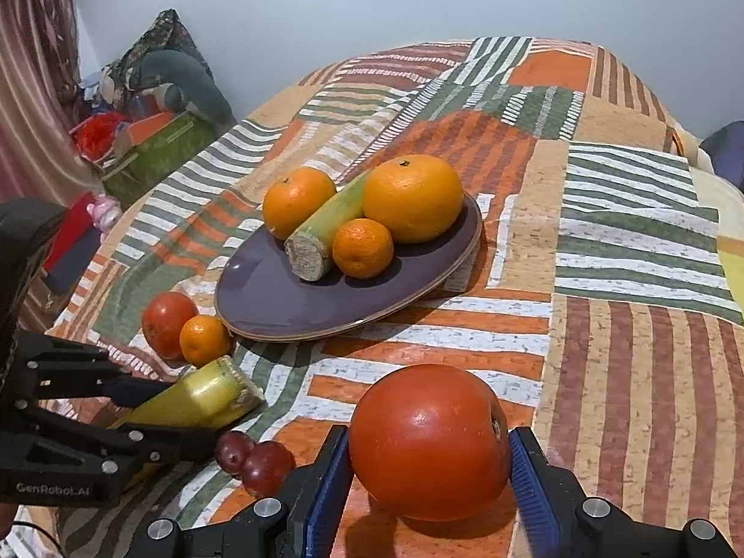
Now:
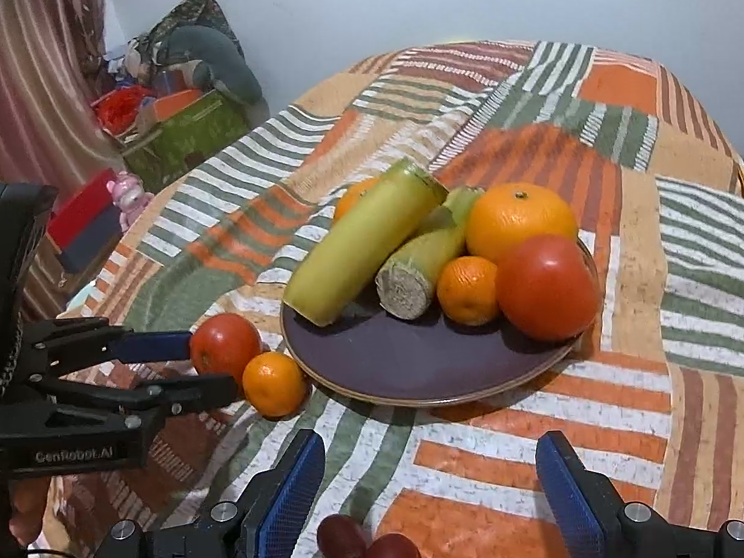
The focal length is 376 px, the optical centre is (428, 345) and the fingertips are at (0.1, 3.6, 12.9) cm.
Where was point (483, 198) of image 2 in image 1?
[374, 172]
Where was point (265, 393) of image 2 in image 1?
[194, 346]
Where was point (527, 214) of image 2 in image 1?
[406, 178]
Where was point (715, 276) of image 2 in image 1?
[615, 216]
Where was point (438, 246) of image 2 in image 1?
[336, 216]
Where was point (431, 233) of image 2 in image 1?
[332, 206]
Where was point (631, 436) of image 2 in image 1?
[501, 355]
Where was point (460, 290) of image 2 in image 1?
[347, 247]
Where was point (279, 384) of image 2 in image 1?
[206, 338]
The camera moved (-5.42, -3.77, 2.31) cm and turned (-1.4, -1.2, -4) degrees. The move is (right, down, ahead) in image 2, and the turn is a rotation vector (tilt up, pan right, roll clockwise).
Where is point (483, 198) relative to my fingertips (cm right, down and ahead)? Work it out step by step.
In image 1: (374, 172)
Lens distortion: too large to triangulate
Estimated depth ≈ 20.5 cm
Right of the camera ≈ 3.2 cm
Down from the camera ≈ -8.6 cm
Offset = (right, down, depth) - fingertips = (3.2, -8.6, 20.5) - (0.1, 3.6, 12.9) = (3.1, -12.2, 7.6) cm
Between the fingers? no
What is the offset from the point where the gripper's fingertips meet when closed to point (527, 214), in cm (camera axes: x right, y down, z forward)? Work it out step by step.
In image 1: (406, 178)
Lens distortion: too large to triangulate
Estimated depth ≈ 18.7 cm
Right of the camera ≈ 5.3 cm
Down from the camera ≈ -7.0 cm
Offset = (right, down, depth) - fingertips = (5.3, -7.0, 18.7) - (0.1, 3.6, 12.9) = (5.2, -10.6, 5.8) cm
Between the fingers? no
